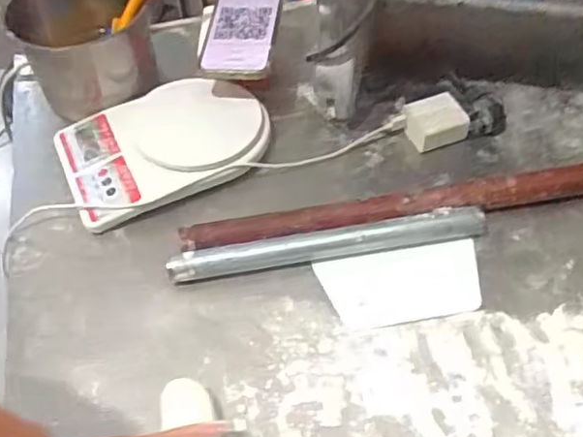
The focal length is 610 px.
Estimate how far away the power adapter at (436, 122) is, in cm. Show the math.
Endpoints: (405, 133), (467, 114)
Physical size ≈ 7.0 cm
Size in the image = √((467 − 405)² + (133 − 114)²) = 65 px
Depth = focal length × physical size / size in the image = 610 × 7.0 / 65 = 65.7 cm
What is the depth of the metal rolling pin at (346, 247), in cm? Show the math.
Endpoints: (166, 271), (485, 218)
Physical size ≈ 30.3 cm
Size in the image = √((485 − 166)² + (271 − 218)²) = 323 px
Depth = focal length × physical size / size in the image = 610 × 30.3 / 323 = 57.2 cm
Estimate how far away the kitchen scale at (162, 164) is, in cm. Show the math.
Endpoints: (67, 186), (264, 107)
Physical size ≈ 22.7 cm
Size in the image = √((264 − 67)² + (186 − 107)²) = 212 px
Depth = focal length × physical size / size in the image = 610 × 22.7 / 212 = 65.3 cm
